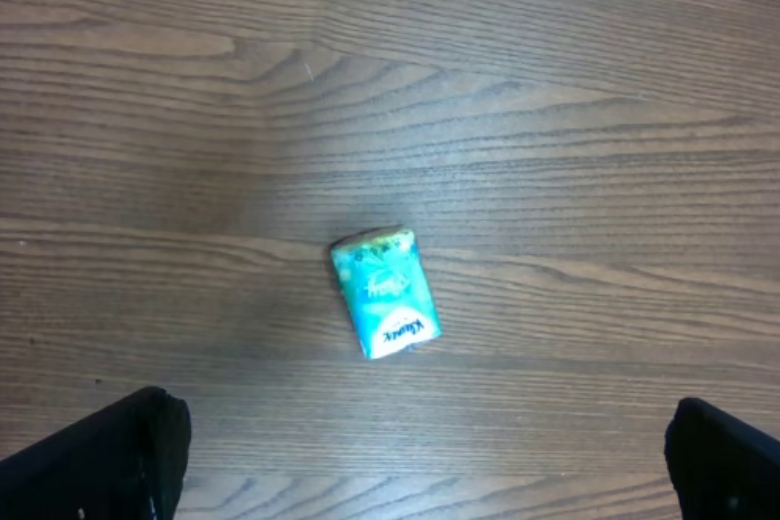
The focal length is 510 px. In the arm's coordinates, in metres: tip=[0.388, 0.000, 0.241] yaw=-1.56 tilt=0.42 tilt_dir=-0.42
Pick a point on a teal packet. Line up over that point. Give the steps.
Teal packet: pixel (378, 262)
Spot straight below the gripper: (354, 269)
Error right in the image ≈ 0.013 m
Error up in the image ≈ 0.005 m
Image right, in the arm's axes = (cos(yaw), sin(yaw)) = (cos(-1.56), sin(-1.56)) = (0.011, -1.000)
Image up, in the arm's axes = (-sin(yaw), cos(yaw)) = (1.000, 0.011)
Move = error right × image right + error up × image up = 0.013 × (0.011, -1.000) + 0.005 × (1.000, 0.011) = (0.005, -0.013) m
New position = tip + move = (0.388, 0.000) + (0.005, -0.013) = (0.393, -0.013) m
Length of the move = √(0.005² + (-0.013)²) = 0.014 m
Lined up already (within 0.02 m)? 0.014 < 0.02, so yes
